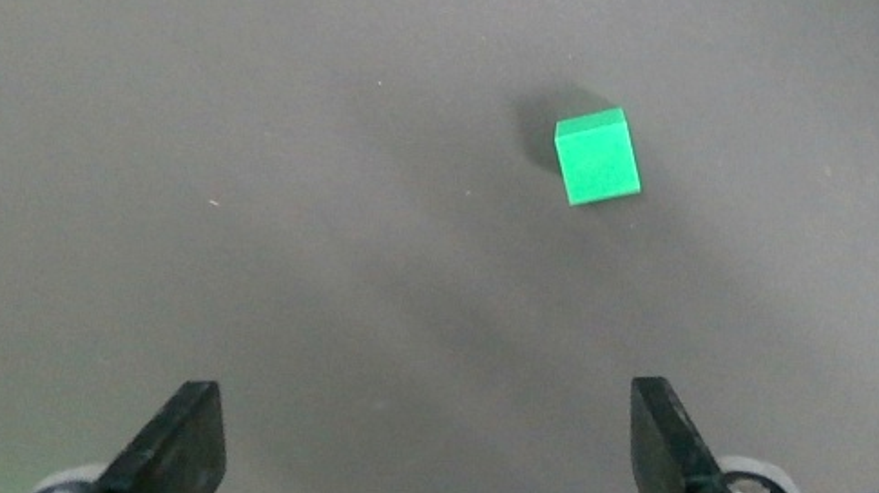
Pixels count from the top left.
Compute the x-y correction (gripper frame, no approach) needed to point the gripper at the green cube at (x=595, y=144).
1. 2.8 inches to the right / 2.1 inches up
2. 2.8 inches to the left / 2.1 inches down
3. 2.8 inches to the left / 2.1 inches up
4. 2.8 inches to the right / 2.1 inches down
1. 2.8 inches to the right / 2.1 inches up
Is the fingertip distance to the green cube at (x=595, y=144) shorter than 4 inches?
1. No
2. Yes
1. No
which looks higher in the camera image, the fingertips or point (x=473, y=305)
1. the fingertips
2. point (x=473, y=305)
2. point (x=473, y=305)
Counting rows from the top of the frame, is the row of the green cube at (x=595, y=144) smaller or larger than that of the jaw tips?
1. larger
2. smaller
2. smaller
